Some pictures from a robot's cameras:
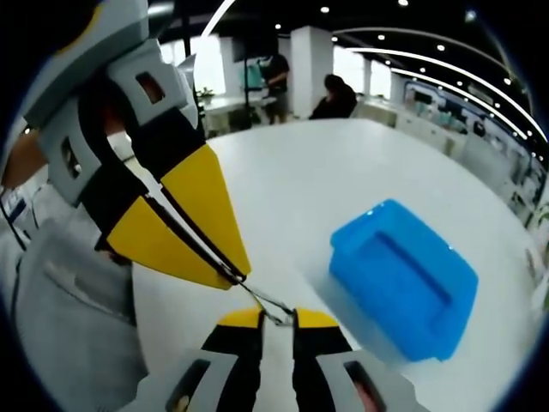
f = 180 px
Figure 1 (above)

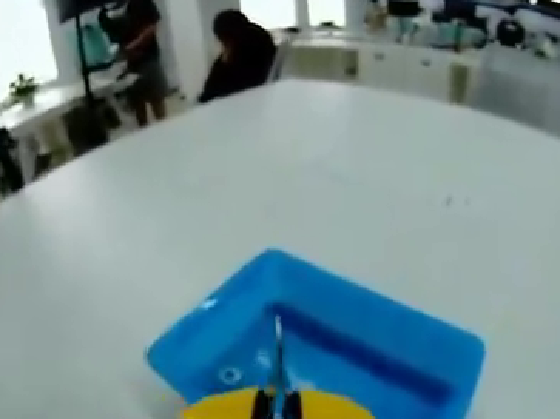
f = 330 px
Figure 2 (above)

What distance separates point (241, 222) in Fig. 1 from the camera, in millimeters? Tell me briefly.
Approximately 263 mm.
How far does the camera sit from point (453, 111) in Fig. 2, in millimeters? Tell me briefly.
That's 744 mm.
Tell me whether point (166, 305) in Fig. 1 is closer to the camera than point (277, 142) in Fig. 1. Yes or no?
yes
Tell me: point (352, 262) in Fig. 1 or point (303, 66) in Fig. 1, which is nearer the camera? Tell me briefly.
Point (352, 262) in Fig. 1 is nearer.
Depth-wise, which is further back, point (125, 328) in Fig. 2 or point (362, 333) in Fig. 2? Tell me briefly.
That's point (125, 328) in Fig. 2.
